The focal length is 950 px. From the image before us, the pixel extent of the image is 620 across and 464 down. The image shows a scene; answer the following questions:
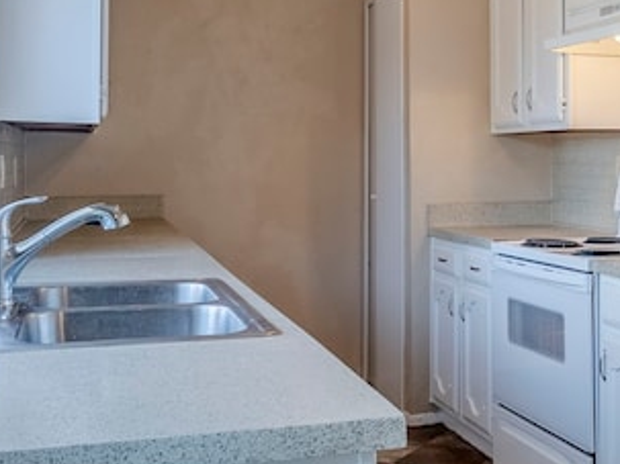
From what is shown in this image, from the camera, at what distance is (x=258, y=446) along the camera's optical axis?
1133 millimetres

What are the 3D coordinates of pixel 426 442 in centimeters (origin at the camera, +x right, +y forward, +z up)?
(52, 426, -95)

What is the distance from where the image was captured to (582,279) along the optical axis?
2952 millimetres

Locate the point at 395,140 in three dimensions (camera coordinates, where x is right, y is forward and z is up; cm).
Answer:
(41, 452, 44)

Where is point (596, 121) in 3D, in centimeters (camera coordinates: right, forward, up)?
(114, 370, 44)

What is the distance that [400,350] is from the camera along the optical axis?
15.1ft

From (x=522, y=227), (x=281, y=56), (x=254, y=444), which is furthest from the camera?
(x=281, y=56)

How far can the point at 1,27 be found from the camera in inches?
119

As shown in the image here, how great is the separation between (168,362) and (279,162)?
3.60 meters

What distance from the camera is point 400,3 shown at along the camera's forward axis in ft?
14.5

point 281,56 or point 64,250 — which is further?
point 281,56

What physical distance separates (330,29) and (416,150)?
3.59ft

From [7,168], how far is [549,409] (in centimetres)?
220

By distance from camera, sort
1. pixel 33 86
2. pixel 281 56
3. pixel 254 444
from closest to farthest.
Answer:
pixel 254 444, pixel 33 86, pixel 281 56

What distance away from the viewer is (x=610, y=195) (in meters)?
3.93

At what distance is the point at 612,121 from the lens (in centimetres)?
371

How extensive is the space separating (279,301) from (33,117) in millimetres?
2296

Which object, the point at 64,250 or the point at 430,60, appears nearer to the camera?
the point at 64,250

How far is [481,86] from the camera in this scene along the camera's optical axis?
4.41 meters

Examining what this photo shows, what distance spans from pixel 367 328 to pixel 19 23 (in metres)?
2.69

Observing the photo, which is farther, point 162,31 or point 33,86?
point 162,31

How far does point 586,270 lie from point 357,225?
234 centimetres

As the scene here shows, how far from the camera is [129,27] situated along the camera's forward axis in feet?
15.9
